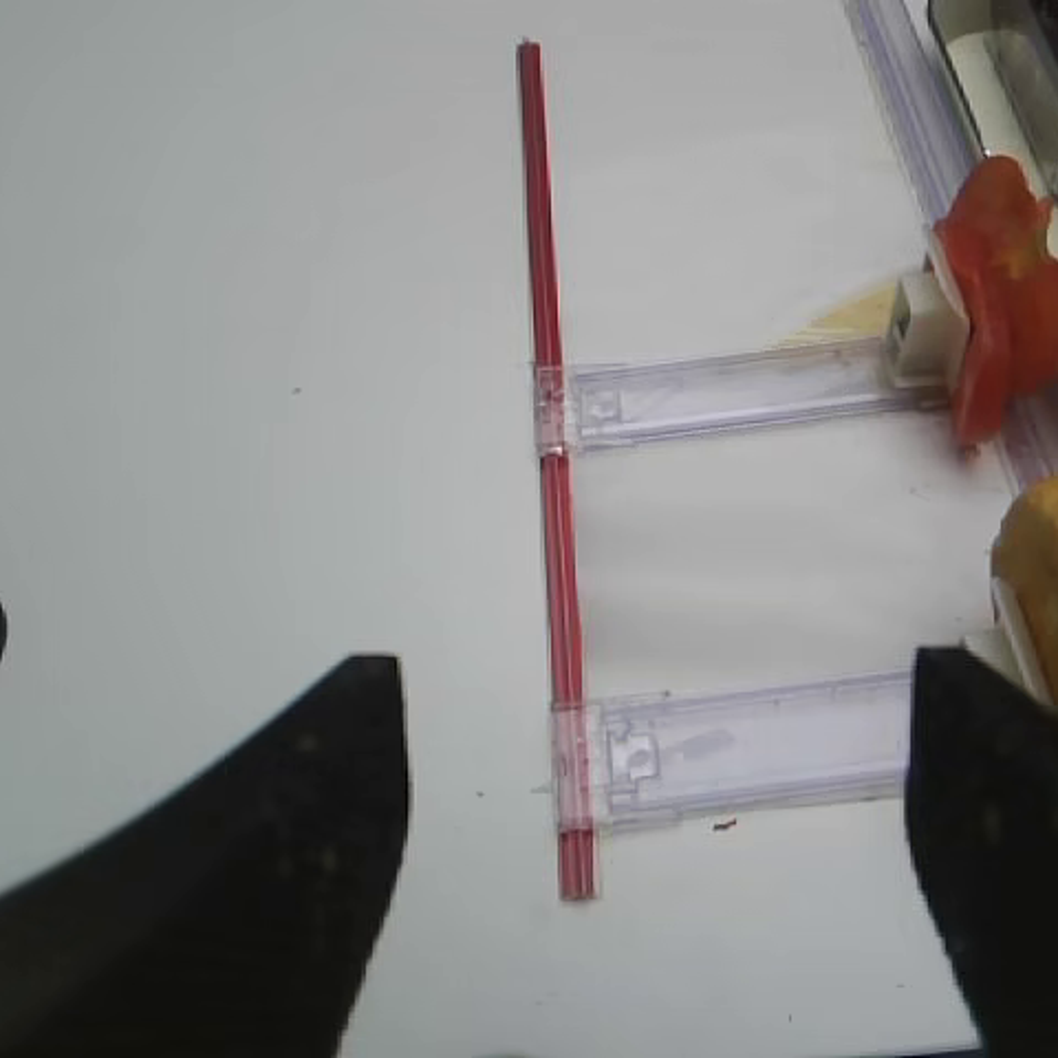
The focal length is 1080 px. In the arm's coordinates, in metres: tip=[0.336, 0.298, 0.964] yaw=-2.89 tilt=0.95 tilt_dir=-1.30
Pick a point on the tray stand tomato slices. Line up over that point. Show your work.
Tray stand tomato slices: pixel (1008, 296)
Where the gripper would land: (672, 1002)
Offset right in the image ≈ 0.117 m
Offset up in the image ≈ 0.206 m
Image right, in the arm's axes = (cos(yaw), sin(yaw)) = (cos(-2.89), sin(-2.89)) = (-0.969, -0.249)
Image up, in the arm's axes = (-sin(yaw), cos(yaw)) = (0.249, -0.969)
Move = offset right × image right + offset up × image up = 0.117 × (-0.969, -0.249) + 0.206 × (0.249, -0.969) = (-0.062, -0.229) m
Goal = tip + move = (0.336, 0.298) + (-0.062, -0.229) = (0.274, 0.069) m
Length of the move = √((-0.062)² + (-0.229)²) = 0.237 m
Already lined up (within 0.02 m)? 0.237 ≥ 0.02, so no
